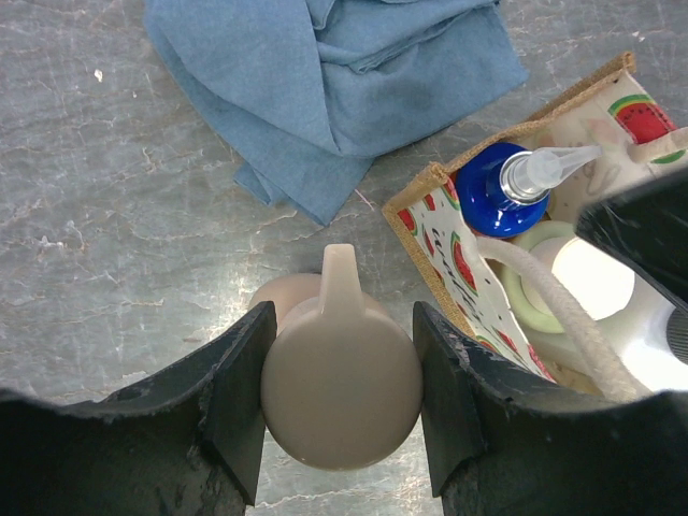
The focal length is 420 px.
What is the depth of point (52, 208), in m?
0.35
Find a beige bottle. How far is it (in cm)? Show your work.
Location: (342, 375)
Edges: (263, 409), (398, 325)
Apparent size = √((398 - 263)² + (409 - 325)²) = 159 px
True size ≈ 4.6 cm
Depth = focal length × true size / apparent size = 420 × 4.6 / 159 = 12.2 cm
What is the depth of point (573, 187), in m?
0.32
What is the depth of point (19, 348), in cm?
34.5
